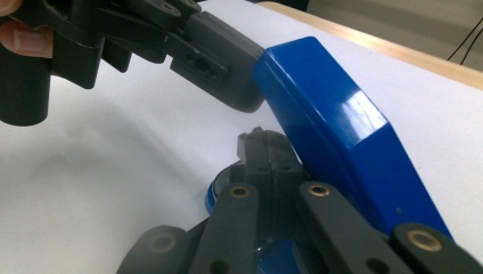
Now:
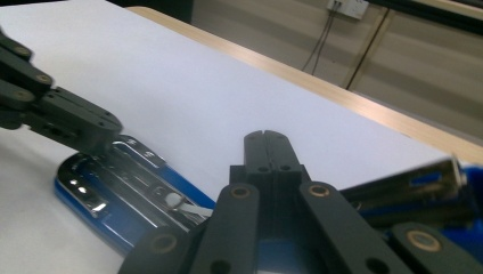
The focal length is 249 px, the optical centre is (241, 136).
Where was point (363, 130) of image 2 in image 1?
out of view
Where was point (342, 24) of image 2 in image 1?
out of view
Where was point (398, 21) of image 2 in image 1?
out of view
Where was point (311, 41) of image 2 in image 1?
[460, 32]
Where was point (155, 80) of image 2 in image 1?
hidden
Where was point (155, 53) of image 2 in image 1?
hidden
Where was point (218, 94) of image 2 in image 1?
[373, 100]
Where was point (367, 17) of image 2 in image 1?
out of view
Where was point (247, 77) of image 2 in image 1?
[409, 78]
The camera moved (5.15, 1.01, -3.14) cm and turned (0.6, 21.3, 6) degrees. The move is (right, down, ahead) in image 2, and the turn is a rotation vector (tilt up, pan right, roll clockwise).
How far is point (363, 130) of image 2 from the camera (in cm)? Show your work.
In image 1: out of view, so can't triangulate
Estimated depth ~ 27.2 cm
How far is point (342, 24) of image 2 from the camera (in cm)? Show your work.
In image 1: out of view, so can't triangulate
Estimated depth ~ 120.9 cm
